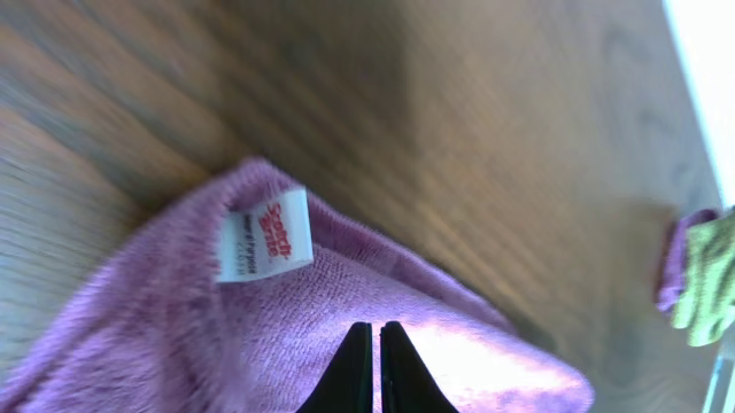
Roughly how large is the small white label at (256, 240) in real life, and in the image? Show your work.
Real span ≈ 3.1 cm
Edge pixels: (218, 251), (309, 225)
Span in the image = √((309 − 218)² + (251 − 225)²) = 95 px
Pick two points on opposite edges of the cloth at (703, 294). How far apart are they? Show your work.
Real span ≈ 14.5 cm
Edge pixels: (703, 224), (703, 344)
Span in the image = 344 − 224 = 120 px
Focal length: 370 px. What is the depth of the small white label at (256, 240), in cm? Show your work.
Depth = focal length × real span / span in the image = 370 × 3.1 / 95 = 12.1 cm
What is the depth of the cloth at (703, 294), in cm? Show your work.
Depth = focal length × real span / span in the image = 370 × 14.5 / 120 = 44.7 cm
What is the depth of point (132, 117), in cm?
11.2
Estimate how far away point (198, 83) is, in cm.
12.1
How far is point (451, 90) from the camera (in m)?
0.190
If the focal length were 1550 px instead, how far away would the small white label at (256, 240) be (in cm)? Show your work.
Depth = focal length × real span / span in the image = 1550 × 3.1 / 95 = 50.6 cm
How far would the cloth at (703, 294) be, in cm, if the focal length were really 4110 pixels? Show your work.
Depth = focal length × real span / span in the image = 4110 × 14.5 / 120 = 496.6 cm
